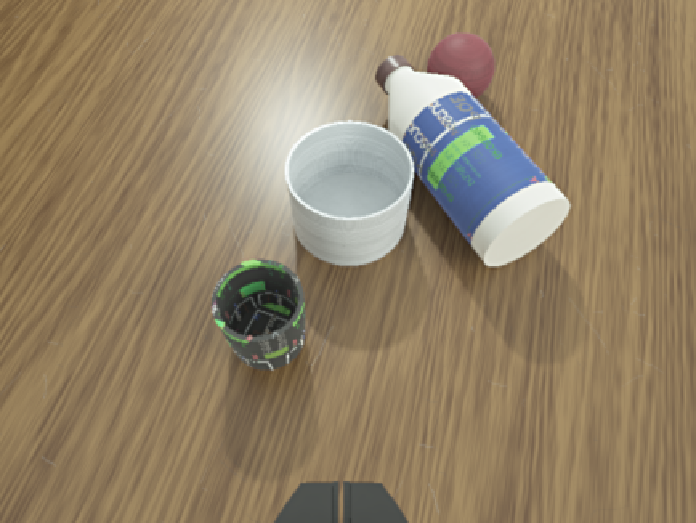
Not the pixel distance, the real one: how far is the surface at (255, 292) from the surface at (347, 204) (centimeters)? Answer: Approx. 10.8 cm.
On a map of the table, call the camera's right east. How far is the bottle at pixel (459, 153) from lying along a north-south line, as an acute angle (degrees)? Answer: Approx. 28°.
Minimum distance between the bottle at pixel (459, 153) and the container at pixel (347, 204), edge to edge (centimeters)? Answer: Approx. 1.2 cm.
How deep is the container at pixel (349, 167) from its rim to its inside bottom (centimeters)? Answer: Approx. 5.5 cm.
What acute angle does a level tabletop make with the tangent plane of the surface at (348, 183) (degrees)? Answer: Approx. 0°.
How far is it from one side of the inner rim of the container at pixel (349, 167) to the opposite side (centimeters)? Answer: Approx. 8.4 cm.
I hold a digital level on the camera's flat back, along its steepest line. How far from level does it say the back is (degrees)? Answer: Approx. 32°.
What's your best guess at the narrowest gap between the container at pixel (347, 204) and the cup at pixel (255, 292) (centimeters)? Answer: Approx. 4.2 cm.
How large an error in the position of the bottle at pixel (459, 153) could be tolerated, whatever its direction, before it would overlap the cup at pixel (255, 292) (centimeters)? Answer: Approx. 12.3 cm.
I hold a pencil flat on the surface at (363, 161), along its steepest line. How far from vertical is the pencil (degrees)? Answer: Approx. 1°.
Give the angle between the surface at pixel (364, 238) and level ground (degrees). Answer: Approx. 89°.
